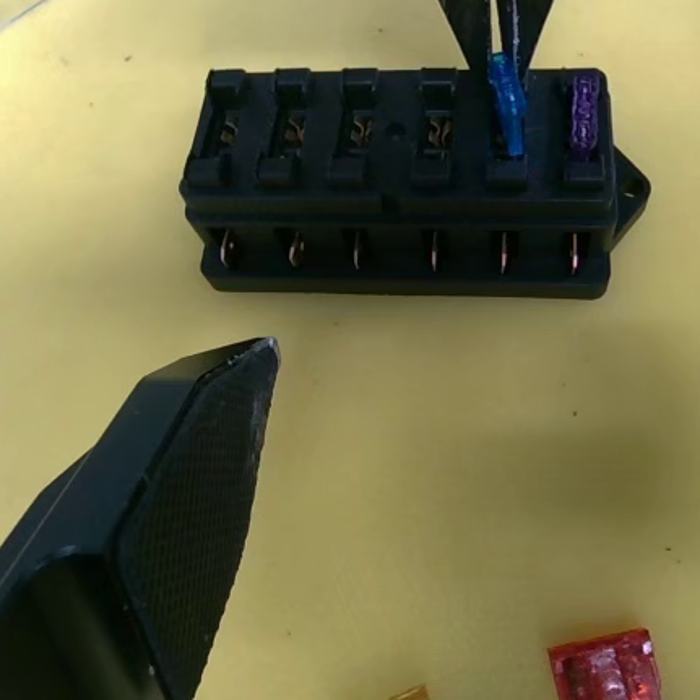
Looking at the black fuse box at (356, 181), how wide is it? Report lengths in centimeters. Best guess: 4.7 cm.
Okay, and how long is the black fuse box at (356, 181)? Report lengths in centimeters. 10.1 cm, roughly.
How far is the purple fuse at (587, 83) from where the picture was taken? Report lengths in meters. Somewhere near 0.131 m.
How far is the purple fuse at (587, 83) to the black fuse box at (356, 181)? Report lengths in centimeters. That's roughly 5.1 cm.
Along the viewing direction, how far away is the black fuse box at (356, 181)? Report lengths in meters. Roughly 0.125 m from the viewpoint.
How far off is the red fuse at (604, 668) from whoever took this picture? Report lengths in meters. 0.106 m or so.
